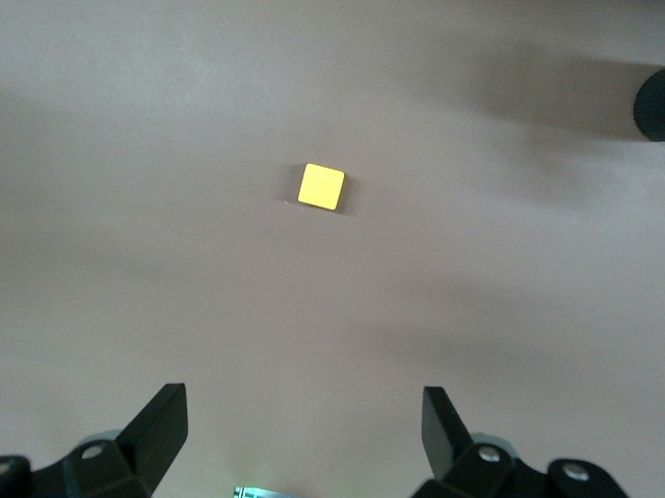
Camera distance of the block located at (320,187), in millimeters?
516 mm.
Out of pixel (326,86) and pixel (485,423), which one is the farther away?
Pixel (485,423).
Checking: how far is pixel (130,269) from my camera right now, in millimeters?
593 mm.
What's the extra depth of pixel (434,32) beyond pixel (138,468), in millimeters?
403 mm.
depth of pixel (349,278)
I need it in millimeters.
593 mm.
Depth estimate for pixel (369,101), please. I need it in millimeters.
538 mm.
